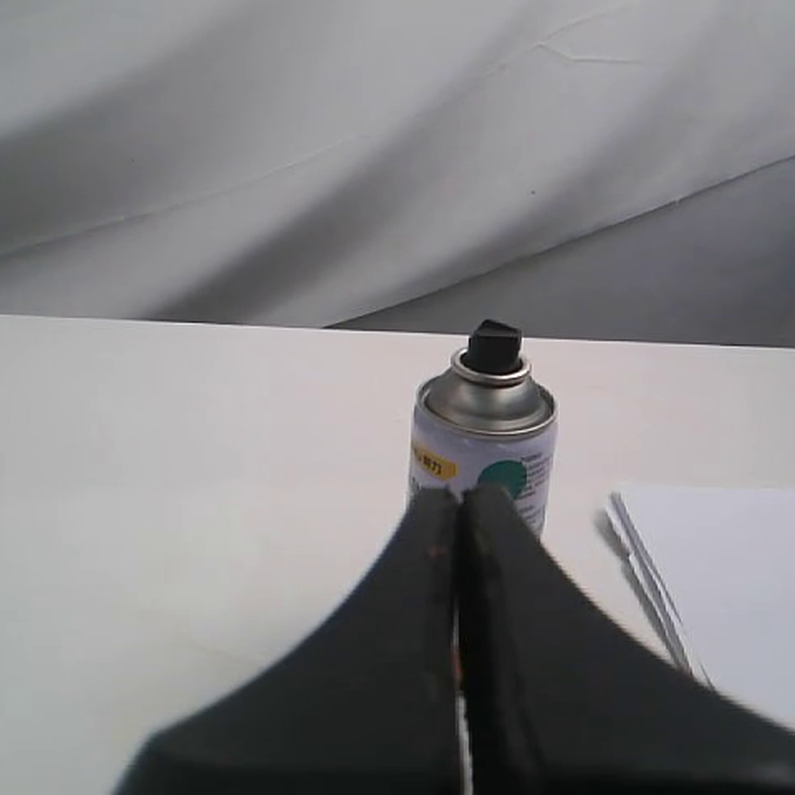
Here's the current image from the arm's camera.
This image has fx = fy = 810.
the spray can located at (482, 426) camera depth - 31 cm
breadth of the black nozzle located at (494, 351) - 2 cm
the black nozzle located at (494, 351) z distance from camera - 32 cm
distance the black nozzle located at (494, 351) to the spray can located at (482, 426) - 3 cm
